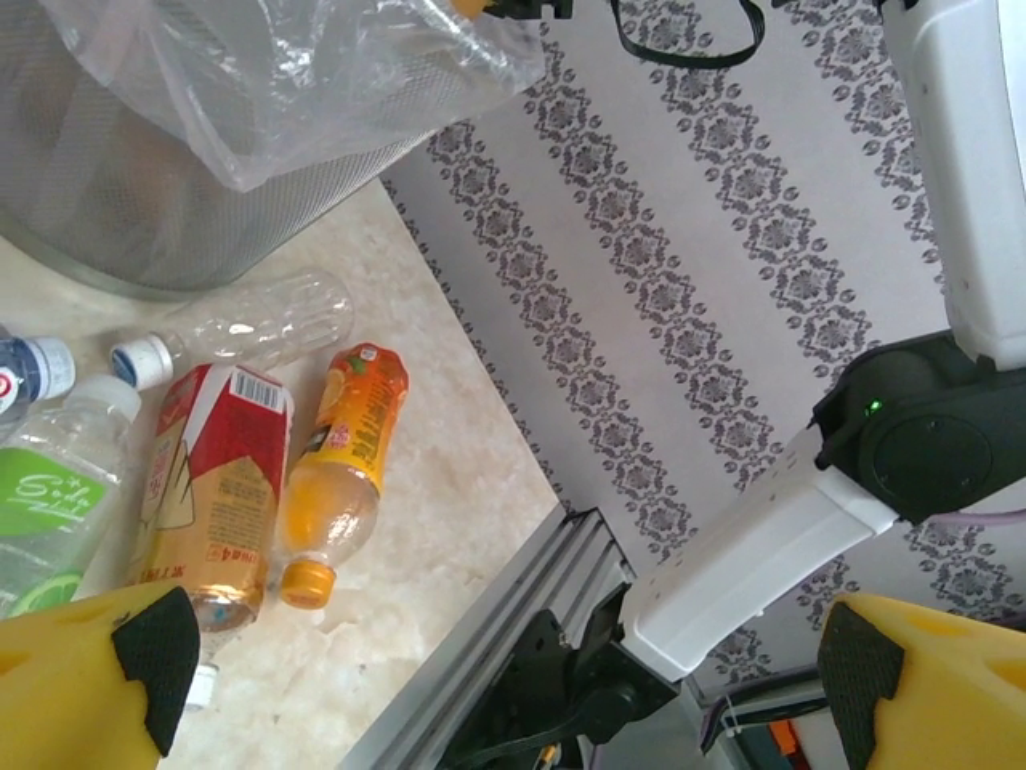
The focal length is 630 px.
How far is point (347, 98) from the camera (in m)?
0.263
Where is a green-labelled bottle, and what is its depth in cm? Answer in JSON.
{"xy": [40, 498], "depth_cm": 26.4}
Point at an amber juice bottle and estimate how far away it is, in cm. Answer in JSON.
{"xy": [345, 466], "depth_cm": 41.3}
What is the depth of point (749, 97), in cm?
63.2
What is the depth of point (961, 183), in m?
0.278
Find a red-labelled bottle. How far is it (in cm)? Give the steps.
Location: (217, 482)
Edges: (141, 523), (270, 546)
Span in pixels = sqrt((270 - 141)^2 + (546 - 523)^2) = 131 px
True span: about 6.5 cm
Distance = focal length * true span / span in pixels = 630 * 6.5 / 131 = 31.3 cm
